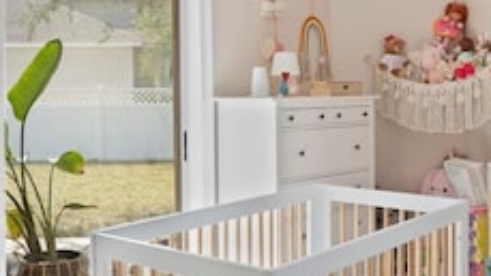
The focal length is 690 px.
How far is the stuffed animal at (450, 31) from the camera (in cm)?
400.0
